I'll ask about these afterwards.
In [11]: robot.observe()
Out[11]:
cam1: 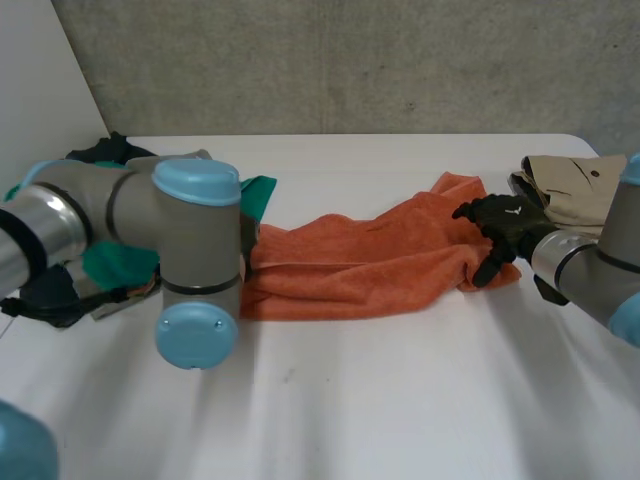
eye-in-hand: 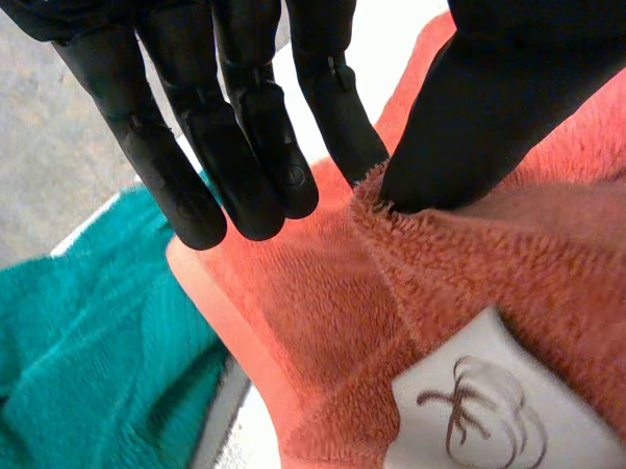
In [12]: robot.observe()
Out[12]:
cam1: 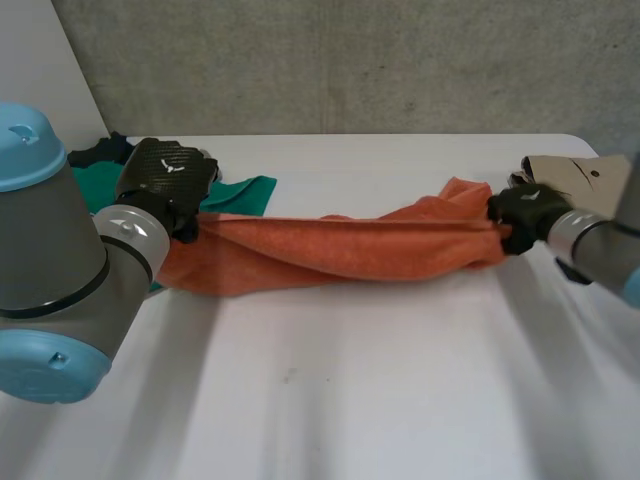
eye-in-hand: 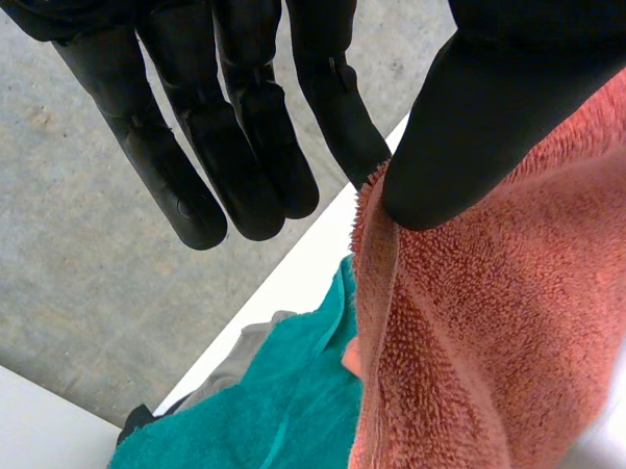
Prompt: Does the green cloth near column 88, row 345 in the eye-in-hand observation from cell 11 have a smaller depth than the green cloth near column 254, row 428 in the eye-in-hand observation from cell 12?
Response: yes

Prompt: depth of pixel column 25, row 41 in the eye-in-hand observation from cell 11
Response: approx. 48.5 cm

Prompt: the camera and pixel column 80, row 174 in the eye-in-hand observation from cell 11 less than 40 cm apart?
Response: no

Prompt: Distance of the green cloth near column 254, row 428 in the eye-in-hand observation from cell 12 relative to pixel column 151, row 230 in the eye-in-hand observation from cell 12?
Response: approx. 39.1 cm

